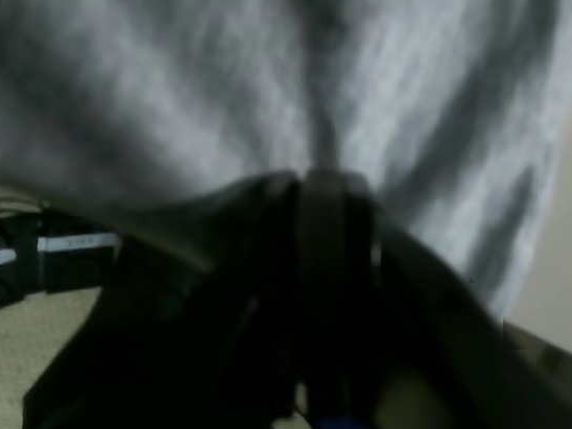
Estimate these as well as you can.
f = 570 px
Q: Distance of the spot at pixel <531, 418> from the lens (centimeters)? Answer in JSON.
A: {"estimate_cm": 5.8}
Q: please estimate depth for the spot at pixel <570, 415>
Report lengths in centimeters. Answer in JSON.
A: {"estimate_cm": 5.9}
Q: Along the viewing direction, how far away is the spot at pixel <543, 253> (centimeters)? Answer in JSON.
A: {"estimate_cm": 21.1}
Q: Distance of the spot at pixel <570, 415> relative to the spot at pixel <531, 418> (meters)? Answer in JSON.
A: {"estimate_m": 0.005}
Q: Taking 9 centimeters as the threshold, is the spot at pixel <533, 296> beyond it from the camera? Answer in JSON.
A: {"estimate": true}
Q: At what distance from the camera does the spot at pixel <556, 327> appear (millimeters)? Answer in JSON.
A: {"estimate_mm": 245}
